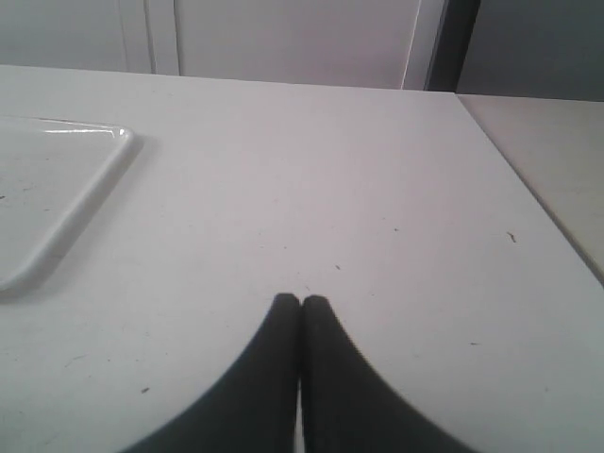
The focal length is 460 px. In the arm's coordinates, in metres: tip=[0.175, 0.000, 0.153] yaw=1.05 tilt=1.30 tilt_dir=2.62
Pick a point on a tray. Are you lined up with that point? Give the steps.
Tray: at (90, 189)
Going straight down, the gripper lands: below the image
Gap right in the image ~ -0.191 m
Gap up in the image ~ 0.288 m
Image right, in the arm's axes = (cos(yaw), sin(yaw)) = (cos(1.05), sin(1.05)) = (0.498, 0.867)
Image up, in the arm's axes = (-sin(yaw), cos(yaw)) = (-0.867, 0.498)
Move = gap right * image right + gap up * image up = -0.191 * (0.498, 0.867) + 0.288 * (-0.867, 0.498) = (-0.345, -0.022) m
New position = tip + move = (0.175, 0.000) + (-0.345, -0.022) = (-0.170, -0.022) m
Distance to move = sqrt((-0.345)**2 + (-0.022)**2) = 0.346 m
Lined up (within 0.02 m)? 0.346 >= 0.02, so no
